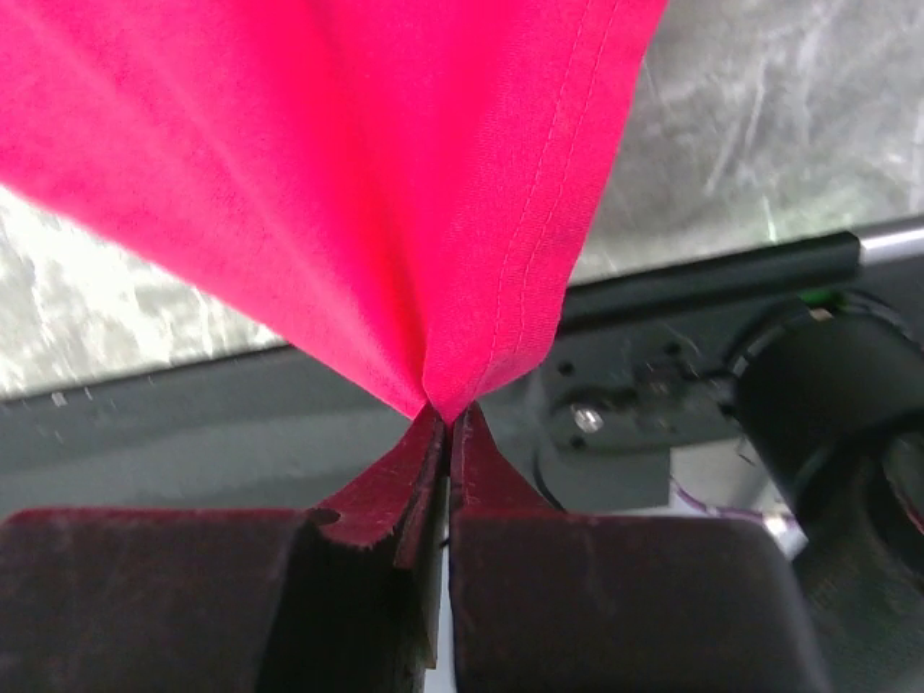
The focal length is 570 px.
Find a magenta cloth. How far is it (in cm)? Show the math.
Pixel: (377, 173)
Edge pixels: (57, 210), (594, 210)
Apparent span = 594 - 57 = 537 px
Physical span ≈ 17.4 cm
Depth = focal length * physical span / apparent span = 570 * 17.4 / 537 = 18.5 cm
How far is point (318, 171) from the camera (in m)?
0.167
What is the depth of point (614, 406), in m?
0.228
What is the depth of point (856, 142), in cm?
17.9
